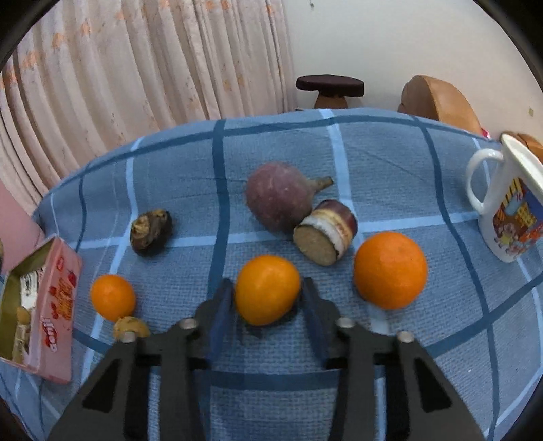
<question>Let me know the depth of the spot at pixel (204, 98). Report lengths in centimetres.</question>
<answer>About 106.3 cm.</answer>
<question>does the spot at pixel (116, 377) sit further than 2 cm away from the lens
(yes/no)</question>
<answer>Yes.</answer>
<question>Of the spot at pixel (385, 237) and the spot at pixel (136, 191), which one is farther from the camera?</question>
<answer>The spot at pixel (136, 191).</answer>
<question>Please tell me the depth of the spot at pixel (223, 173) as seen from the camera. Report lengths in centimetres.</question>
<answer>About 17.6 cm.</answer>
<question>Distance from the spot at pixel (127, 159) to the spot at pixel (136, 191)? Report lengths in centimetres.</question>
<answer>About 4.2 cm.</answer>
<question>If I'm looking through this camera, how far away is the spot at pixel (127, 159)? Report lengths in centimetres.</question>
<answer>About 18.4 cm.</answer>
